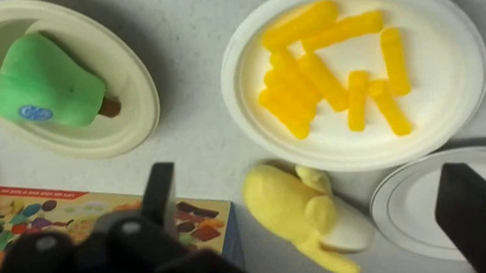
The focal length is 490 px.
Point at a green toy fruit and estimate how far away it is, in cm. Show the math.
Pixel: (48, 85)
Endpoints: (1, 66), (99, 111)
Apparent span = sqrt((99 - 1)^2 + (111 - 66)^2) = 108 px
Physical span ≈ 7.9 cm
Depth = focal length * physical span / apparent span = 490 * 7.9 / 108 = 35.8 cm
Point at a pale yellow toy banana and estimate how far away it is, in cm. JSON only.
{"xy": [280, 201], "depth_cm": 40.7}
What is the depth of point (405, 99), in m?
0.355
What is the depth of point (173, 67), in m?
0.382
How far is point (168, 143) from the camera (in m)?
0.446
